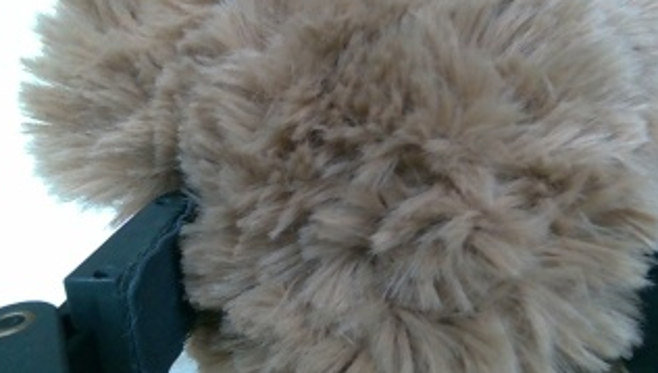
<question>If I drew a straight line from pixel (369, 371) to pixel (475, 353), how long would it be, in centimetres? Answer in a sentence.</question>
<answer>The vector from pixel (369, 371) to pixel (475, 353) has a length of 1.6cm.</answer>
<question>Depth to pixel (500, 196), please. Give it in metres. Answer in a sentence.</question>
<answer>In camera coordinates, pixel (500, 196) has a depth of 0.067m.</answer>
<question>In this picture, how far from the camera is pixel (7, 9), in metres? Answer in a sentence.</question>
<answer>The camera sees pixel (7, 9) at a depth of 0.197m.</answer>
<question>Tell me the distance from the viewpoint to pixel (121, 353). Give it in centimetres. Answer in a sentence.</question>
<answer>Pixel (121, 353) has a depth from the camera of 7.2cm.</answer>
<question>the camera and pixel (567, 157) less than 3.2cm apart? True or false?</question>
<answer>False.</answer>
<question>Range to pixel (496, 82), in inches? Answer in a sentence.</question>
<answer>Pixel (496, 82) appears at a camera distance of 2.6in.</answer>
